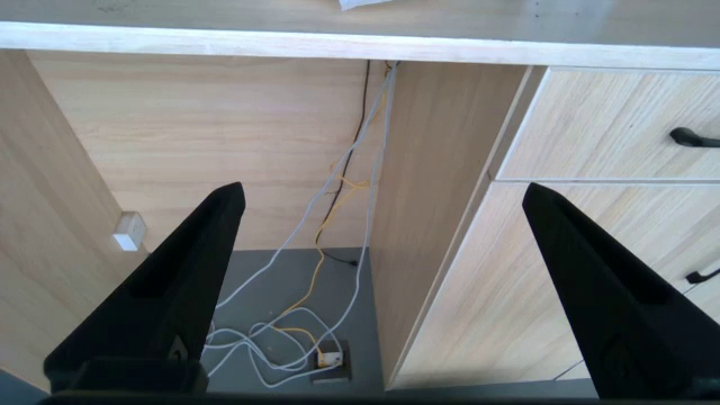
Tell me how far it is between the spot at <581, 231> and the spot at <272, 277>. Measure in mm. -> 1167 mm
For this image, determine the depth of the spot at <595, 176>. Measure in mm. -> 401 mm
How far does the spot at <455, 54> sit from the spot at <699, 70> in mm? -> 214 mm
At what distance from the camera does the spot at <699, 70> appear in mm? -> 314 mm
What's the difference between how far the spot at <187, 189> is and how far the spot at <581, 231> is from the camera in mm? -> 934 mm
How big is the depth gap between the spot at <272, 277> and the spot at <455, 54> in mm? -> 924 mm
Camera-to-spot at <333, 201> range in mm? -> 1113 mm
